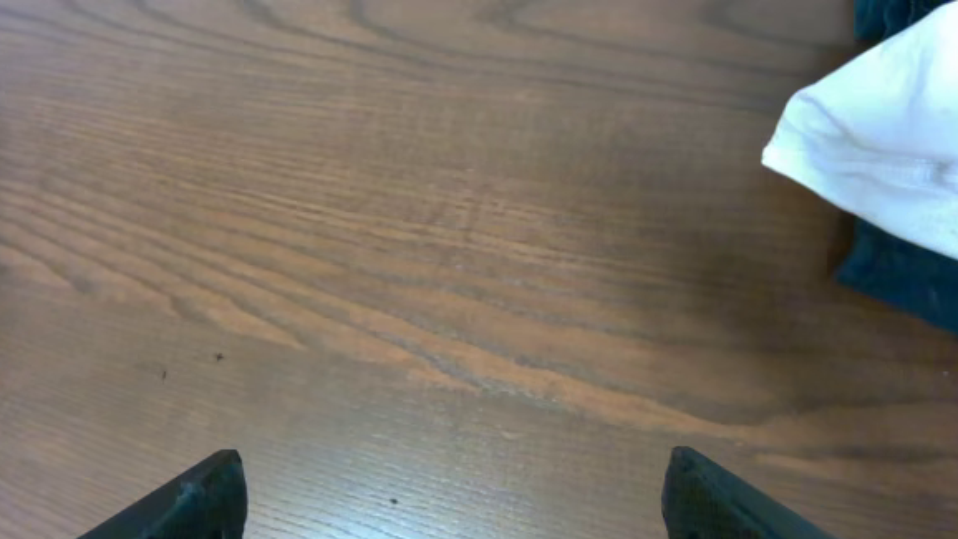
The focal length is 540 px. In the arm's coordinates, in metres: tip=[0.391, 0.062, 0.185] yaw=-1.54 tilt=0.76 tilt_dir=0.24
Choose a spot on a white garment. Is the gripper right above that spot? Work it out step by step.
White garment: at (877, 141)
Spot straight below the gripper: (526, 477)
Gap right in the picture ≈ 0.161 m
Gap up in the picture ≈ 0.140 m
Picture right, in the arm's axes = (cos(yaw), sin(yaw)) = (cos(-1.54), sin(-1.54)) = (0.031, -1.000)
Picture up, in the arm's axes = (-sin(yaw), cos(yaw)) = (1.000, 0.031)
Move = gap right × picture right + gap up × picture up = 0.161 × (0.031, -1.000) + 0.140 × (1.000, 0.031) = (0.145, -0.157) m
Target = tip + move = (0.391, 0.062) + (0.145, -0.157) = (0.536, -0.095) m
Distance to move = √(0.145² + (-0.157)²) = 0.214 m
Lined up (within 0.02 m)? 0.214 ≥ 0.02, so no
